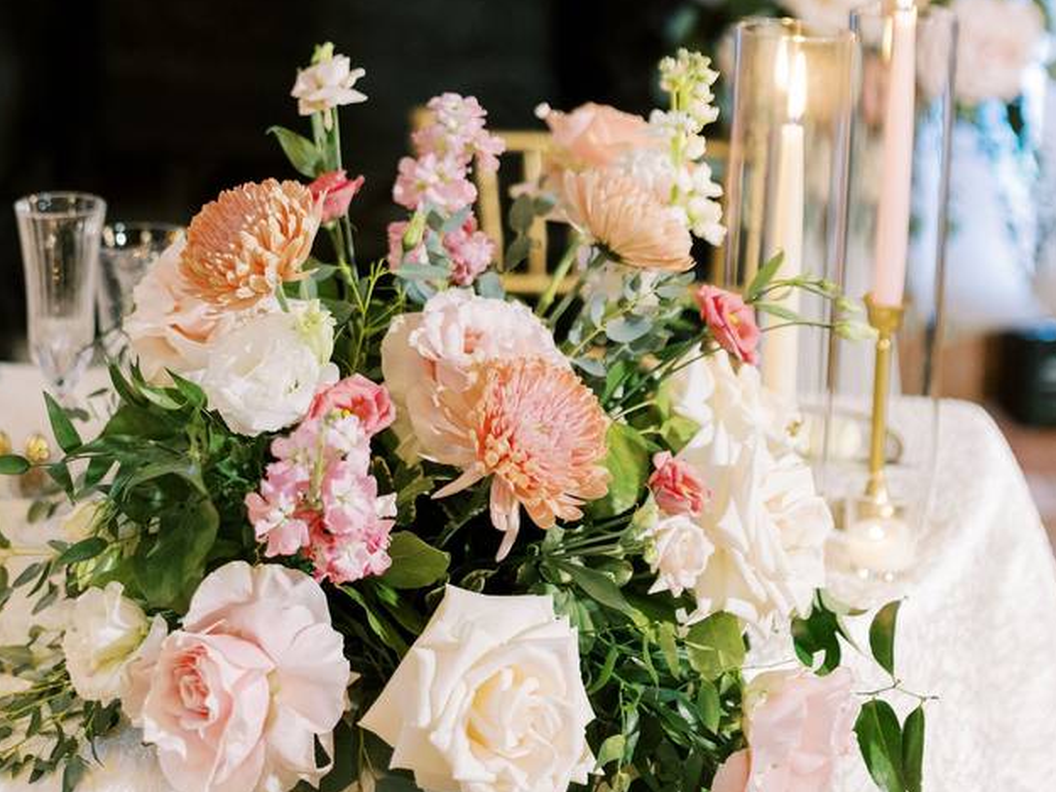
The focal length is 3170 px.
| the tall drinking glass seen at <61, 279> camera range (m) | 2.28 |
